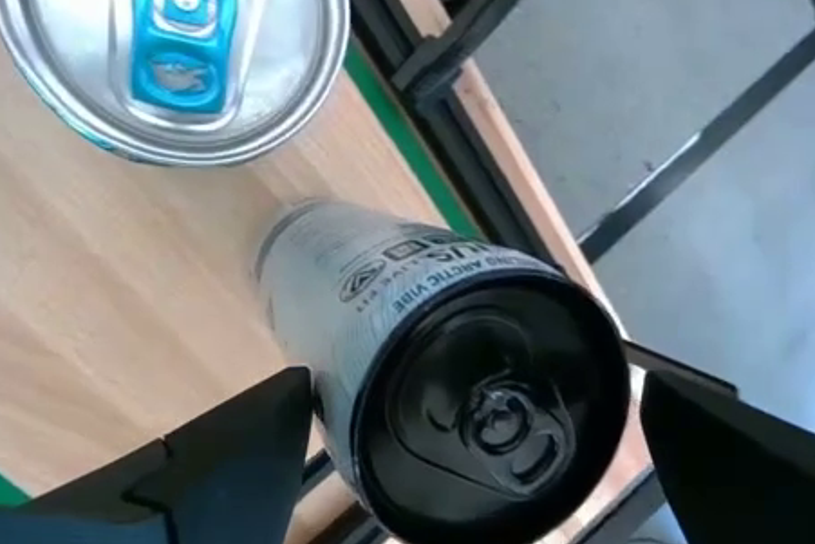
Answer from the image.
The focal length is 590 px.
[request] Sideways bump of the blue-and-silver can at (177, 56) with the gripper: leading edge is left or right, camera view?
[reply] left
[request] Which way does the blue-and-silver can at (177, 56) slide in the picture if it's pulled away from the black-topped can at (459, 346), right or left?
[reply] left
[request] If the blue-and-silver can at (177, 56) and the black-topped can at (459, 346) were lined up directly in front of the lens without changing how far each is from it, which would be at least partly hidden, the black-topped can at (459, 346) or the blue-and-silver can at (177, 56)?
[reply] the blue-and-silver can
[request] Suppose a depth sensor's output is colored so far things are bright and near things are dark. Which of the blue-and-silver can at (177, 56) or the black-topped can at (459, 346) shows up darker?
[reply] the black-topped can
